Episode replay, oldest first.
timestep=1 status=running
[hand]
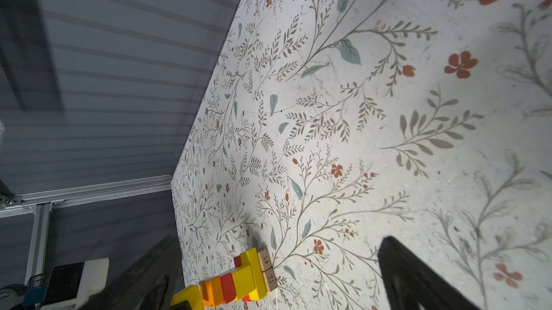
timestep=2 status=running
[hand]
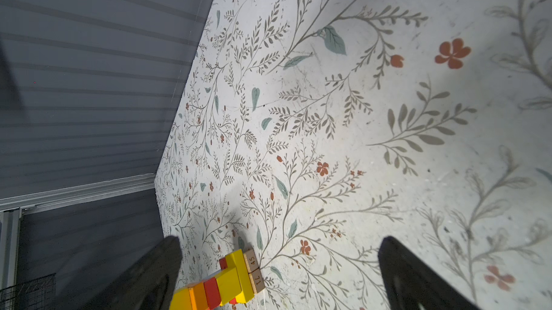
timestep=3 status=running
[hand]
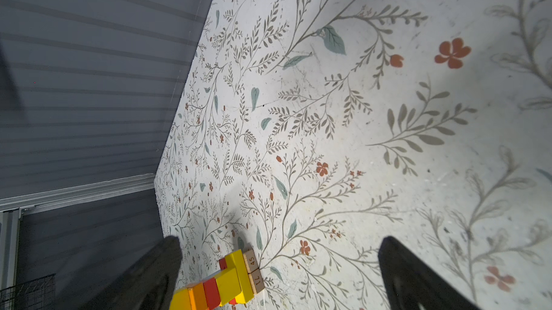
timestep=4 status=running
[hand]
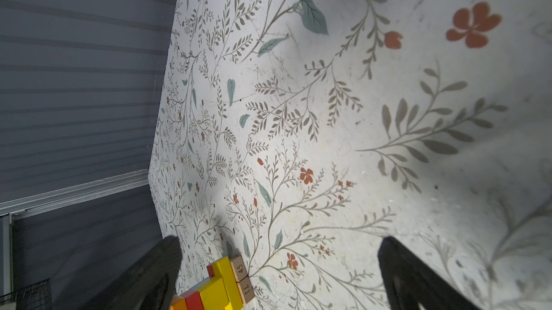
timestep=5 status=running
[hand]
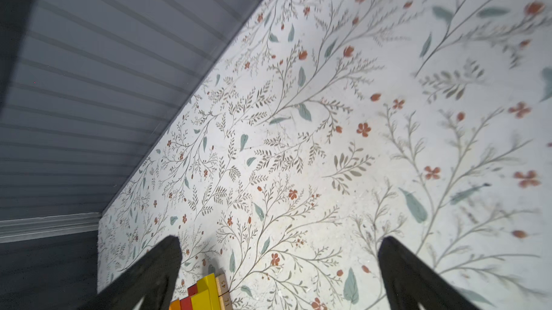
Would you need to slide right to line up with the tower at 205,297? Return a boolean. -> false
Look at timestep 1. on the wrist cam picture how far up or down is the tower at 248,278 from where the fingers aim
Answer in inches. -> down by 8.5 in
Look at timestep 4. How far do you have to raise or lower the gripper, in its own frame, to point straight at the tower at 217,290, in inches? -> down by 7.6 in
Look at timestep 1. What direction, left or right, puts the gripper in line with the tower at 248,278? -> left
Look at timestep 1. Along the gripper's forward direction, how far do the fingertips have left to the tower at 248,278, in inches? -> 4.3 in
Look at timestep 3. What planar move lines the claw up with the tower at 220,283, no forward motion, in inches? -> left by 3.0 in, down by 7.9 in
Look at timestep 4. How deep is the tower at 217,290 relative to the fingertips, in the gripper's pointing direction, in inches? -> 3.2 in
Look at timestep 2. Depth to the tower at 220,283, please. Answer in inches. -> 10.5 in
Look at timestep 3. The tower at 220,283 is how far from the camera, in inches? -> 10.5 in
